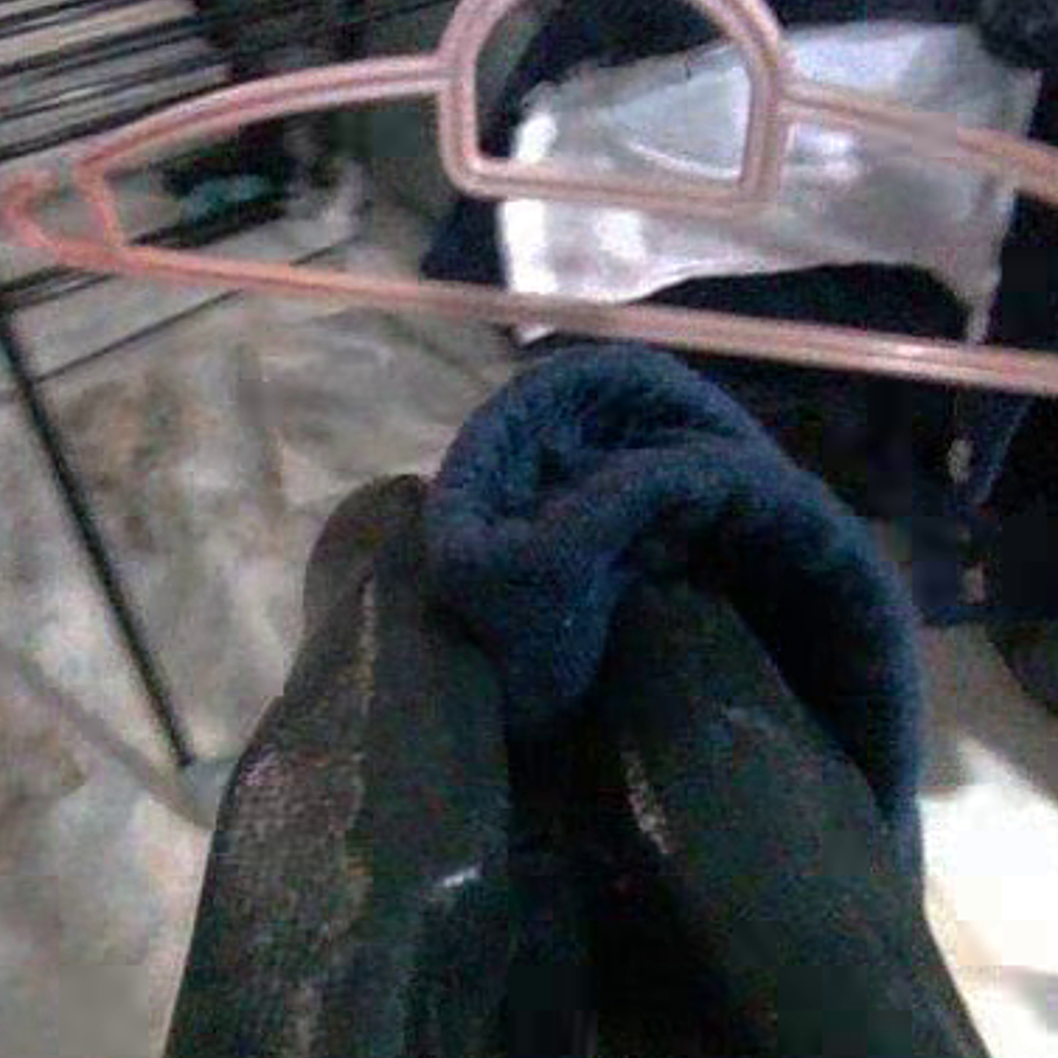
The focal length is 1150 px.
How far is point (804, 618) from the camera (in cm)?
7.4
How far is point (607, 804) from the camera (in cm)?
6.3
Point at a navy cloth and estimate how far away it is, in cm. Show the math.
Location: (607, 472)
Endpoints: (433, 497), (913, 644)
Size in pixels = √((913 − 433)² + (644 − 497)²) = 502 px
Real size ≈ 3.3 cm
Distance = focal length × real size / size in pixels = 1150 × 3.3 / 502 = 7.6 cm
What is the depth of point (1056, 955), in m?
0.794
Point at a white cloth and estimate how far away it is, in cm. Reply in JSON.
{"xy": [857, 203], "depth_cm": 39.6}
